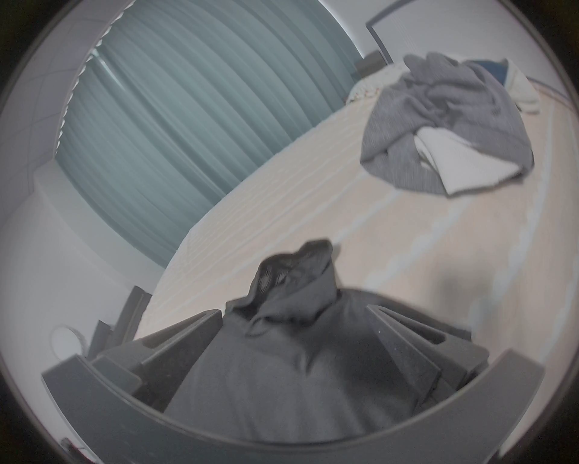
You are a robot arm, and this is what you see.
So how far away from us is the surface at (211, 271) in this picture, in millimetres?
362 millimetres.
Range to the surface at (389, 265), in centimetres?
12.6 centimetres.
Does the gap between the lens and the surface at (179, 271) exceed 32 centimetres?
Yes.
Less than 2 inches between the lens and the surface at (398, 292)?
No.
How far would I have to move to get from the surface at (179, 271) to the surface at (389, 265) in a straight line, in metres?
0.745 metres.
